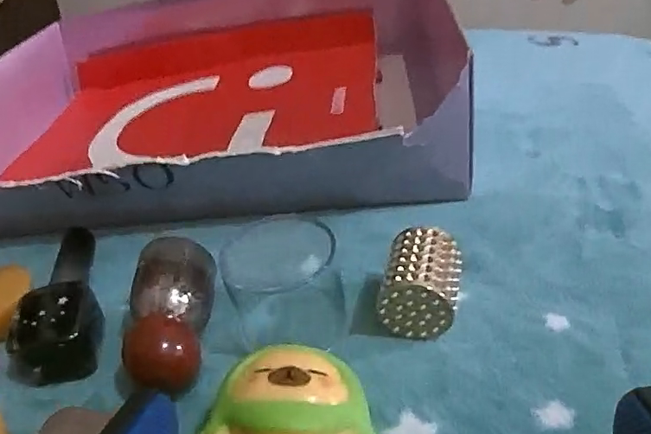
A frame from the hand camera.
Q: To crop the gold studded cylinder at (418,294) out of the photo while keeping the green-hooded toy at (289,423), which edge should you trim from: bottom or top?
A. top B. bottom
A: A. top
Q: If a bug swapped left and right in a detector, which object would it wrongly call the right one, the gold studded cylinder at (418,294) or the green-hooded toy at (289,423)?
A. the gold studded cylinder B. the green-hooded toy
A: B. the green-hooded toy
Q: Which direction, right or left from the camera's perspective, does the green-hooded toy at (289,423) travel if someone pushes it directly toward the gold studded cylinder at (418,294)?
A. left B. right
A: B. right
